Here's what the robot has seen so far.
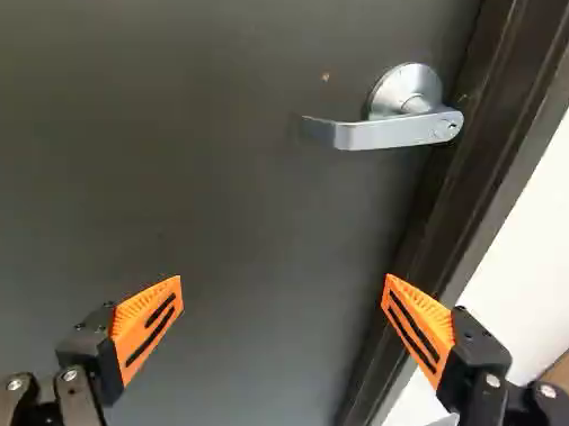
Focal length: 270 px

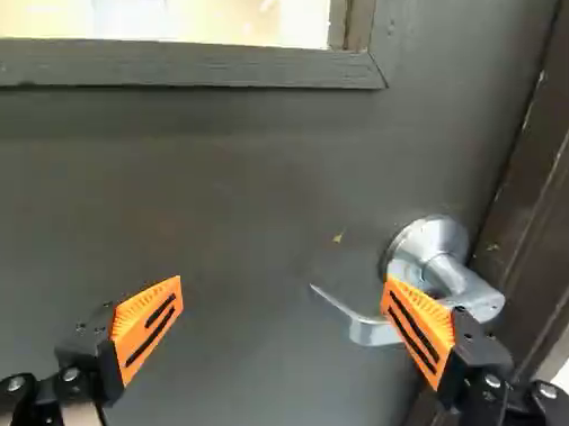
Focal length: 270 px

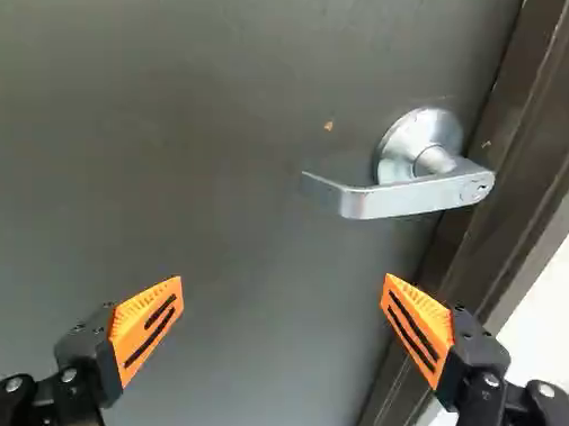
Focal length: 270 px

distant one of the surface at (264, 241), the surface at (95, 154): The surface at (264, 241).
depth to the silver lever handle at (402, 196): 0.189 m.
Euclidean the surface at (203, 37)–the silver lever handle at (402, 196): 0.166 m.
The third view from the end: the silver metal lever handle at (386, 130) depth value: 0.233 m.
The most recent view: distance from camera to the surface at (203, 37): 0.171 m.
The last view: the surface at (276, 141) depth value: 0.217 m.
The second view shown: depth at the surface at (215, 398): 0.263 m.
